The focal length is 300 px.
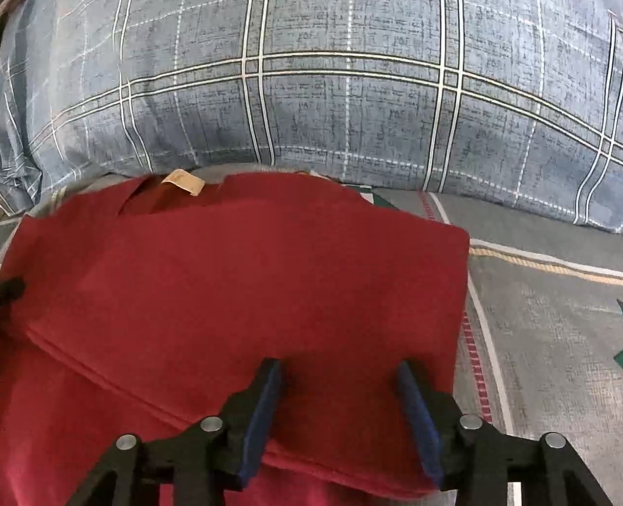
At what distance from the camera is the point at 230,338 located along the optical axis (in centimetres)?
12.0

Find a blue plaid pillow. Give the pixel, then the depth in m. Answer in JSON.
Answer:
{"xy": [356, 76], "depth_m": 0.200}

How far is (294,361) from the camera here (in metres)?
0.110

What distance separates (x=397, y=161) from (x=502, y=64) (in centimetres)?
12.4

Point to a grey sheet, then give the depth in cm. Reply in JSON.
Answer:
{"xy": [575, 344], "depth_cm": 11.2}

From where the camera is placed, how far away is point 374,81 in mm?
198

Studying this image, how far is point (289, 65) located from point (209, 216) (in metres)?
0.136

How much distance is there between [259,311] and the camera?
128 mm

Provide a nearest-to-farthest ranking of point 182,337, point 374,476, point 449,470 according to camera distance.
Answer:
1. point 449,470
2. point 374,476
3. point 182,337

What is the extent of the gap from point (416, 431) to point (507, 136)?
0.737 feet

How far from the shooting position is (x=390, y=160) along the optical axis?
232 millimetres

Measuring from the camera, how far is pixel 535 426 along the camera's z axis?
0.089 metres

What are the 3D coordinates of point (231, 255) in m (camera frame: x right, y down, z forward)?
(-0.041, 0.001, 0.151)

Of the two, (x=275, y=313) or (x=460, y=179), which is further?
(x=460, y=179)

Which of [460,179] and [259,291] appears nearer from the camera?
[259,291]

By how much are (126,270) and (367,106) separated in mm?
202

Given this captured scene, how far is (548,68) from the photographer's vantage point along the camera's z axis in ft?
0.480

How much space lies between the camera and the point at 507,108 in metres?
0.178

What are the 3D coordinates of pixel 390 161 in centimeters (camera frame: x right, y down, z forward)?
(6.3, -7.6, 23.2)
